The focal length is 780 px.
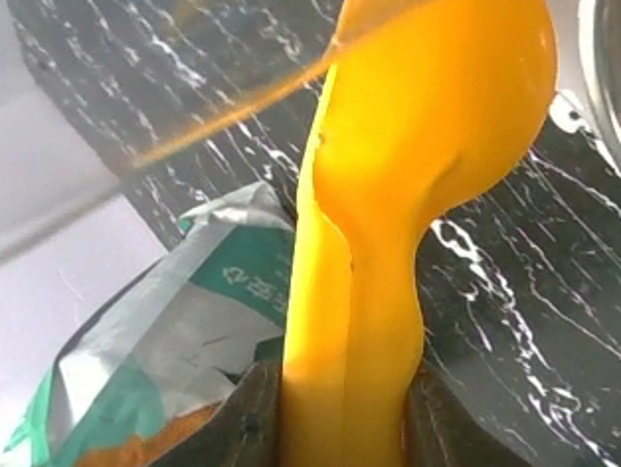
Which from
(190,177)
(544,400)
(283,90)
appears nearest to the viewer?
(544,400)

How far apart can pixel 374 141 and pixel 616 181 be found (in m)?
0.184

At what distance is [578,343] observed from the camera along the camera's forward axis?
36.3cm

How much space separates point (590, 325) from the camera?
34.8 centimetres

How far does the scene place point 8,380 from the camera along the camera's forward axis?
2.966 feet

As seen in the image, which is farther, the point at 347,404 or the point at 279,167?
the point at 279,167

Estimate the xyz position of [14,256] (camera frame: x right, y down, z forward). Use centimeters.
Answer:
(-35.6, 2.8, 95.6)

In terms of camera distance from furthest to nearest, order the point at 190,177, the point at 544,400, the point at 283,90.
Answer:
the point at 190,177
the point at 283,90
the point at 544,400

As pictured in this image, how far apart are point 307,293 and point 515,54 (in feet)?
0.191

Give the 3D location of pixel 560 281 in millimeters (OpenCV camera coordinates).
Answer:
(114, 22, 348)

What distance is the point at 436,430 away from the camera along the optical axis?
0.343 ft

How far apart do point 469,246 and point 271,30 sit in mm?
158

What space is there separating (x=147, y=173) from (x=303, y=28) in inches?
17.53

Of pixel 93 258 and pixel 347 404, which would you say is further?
pixel 93 258

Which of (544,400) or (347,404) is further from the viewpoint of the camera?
(544,400)

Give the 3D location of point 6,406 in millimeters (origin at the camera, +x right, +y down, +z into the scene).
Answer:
(-346, 198, 893)

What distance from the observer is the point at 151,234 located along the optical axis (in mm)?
992

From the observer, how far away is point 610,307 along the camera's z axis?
1.078 feet

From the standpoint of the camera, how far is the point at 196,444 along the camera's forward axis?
0.100 meters

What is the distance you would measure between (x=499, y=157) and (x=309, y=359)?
0.052 metres

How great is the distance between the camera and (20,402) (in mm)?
897

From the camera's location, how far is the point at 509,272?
376 millimetres

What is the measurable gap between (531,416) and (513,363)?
45mm
